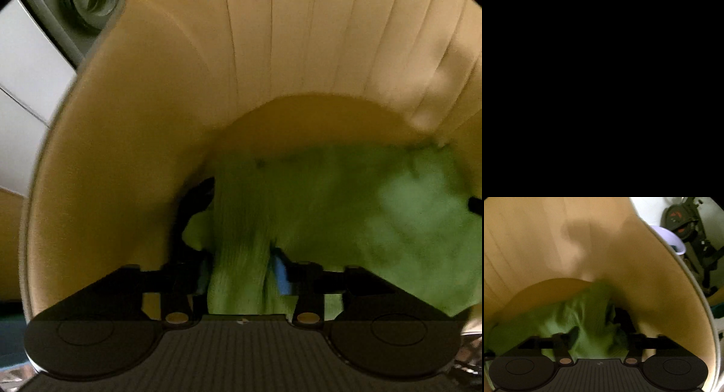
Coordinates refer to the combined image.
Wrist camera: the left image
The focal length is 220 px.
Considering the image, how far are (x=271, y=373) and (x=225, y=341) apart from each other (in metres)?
0.016

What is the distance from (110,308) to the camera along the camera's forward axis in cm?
6.0

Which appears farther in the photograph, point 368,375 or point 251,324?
point 251,324

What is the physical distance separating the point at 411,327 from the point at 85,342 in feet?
0.308

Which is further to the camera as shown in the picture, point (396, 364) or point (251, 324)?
point (251, 324)

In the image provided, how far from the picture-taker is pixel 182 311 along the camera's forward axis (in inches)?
2.56

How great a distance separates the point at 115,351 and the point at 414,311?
0.090 m

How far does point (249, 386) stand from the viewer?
0.124ft

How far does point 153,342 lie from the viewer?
49 mm

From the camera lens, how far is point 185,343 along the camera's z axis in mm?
50

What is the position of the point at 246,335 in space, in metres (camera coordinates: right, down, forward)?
(0.001, 0.036, 0.054)

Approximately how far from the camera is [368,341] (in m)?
0.046

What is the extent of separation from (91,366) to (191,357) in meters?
0.026

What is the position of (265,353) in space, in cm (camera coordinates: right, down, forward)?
(0.6, 3.8, 4.7)

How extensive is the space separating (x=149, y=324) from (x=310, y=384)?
4.6 centimetres

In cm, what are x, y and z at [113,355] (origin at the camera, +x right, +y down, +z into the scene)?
(-3.2, 3.9, 4.1)

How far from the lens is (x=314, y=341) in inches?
1.98

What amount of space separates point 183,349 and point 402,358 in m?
0.057

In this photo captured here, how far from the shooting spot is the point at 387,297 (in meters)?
0.063

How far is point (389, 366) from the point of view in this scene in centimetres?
3.5
